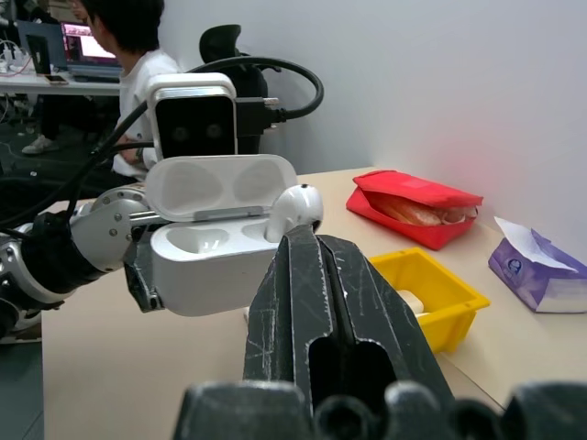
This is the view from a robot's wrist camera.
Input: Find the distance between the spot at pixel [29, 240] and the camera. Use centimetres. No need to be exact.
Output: about 27 centimetres
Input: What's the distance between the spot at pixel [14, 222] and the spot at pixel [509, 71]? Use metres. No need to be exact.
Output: about 0.77 metres
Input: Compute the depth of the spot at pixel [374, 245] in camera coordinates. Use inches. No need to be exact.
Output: about 25 inches
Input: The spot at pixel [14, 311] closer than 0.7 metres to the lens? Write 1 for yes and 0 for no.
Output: 1
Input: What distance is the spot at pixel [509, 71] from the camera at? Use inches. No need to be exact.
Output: about 26 inches
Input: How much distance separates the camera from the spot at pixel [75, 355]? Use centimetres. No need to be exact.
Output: about 35 centimetres
